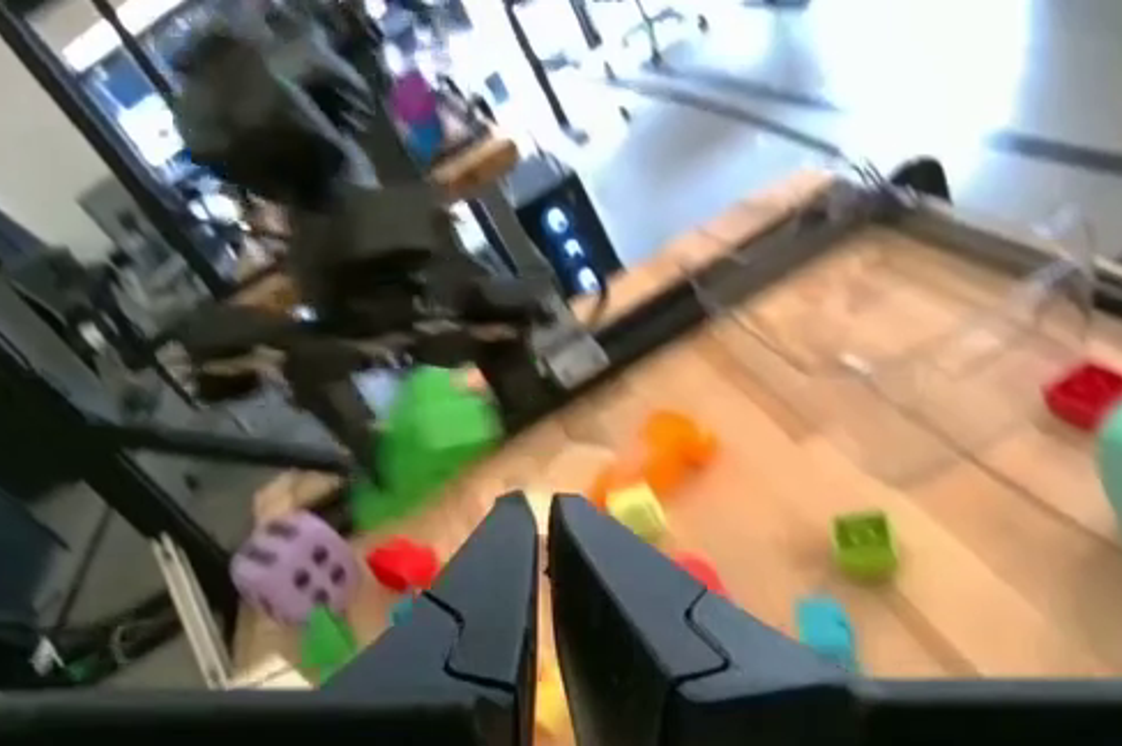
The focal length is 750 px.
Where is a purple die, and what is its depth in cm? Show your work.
Position in the image: (293, 567)
Opposite edges: (254, 532), (344, 611)
Size in the image = sqrt((344 - 254)**2 + (611 - 532)**2) = 120 px
True size ~ 10.7 cm
Distance from the camera = focal length * true size / size in the image = 750 * 10.7 / 120 = 66.9 cm
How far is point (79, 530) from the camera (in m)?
3.452
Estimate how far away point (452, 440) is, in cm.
32.0
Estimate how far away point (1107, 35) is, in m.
2.418
